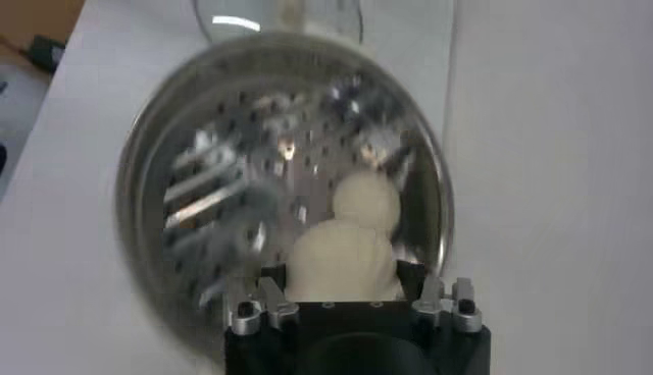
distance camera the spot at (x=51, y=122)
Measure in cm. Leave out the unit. 41.0
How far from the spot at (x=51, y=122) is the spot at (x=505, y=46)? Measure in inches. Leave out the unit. 30.2
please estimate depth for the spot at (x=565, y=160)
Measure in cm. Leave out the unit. 67.0
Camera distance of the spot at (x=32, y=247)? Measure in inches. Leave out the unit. 15.1
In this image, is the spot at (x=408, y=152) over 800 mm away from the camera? No
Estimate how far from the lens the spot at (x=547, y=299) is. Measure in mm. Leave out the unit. 602
